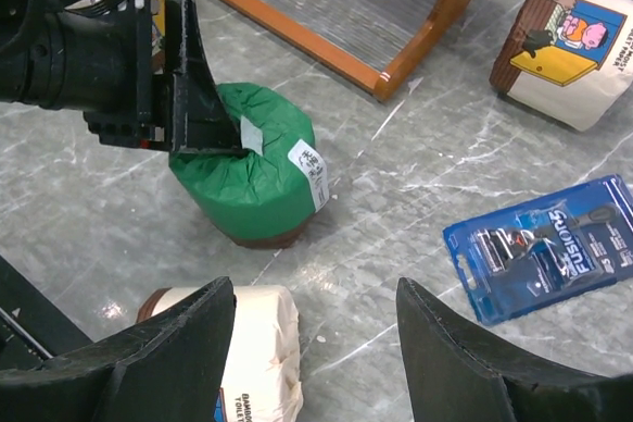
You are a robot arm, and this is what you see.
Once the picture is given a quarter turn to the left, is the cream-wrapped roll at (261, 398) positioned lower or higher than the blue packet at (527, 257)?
Lower.
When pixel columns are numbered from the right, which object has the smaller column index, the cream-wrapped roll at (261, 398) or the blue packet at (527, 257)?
The blue packet.
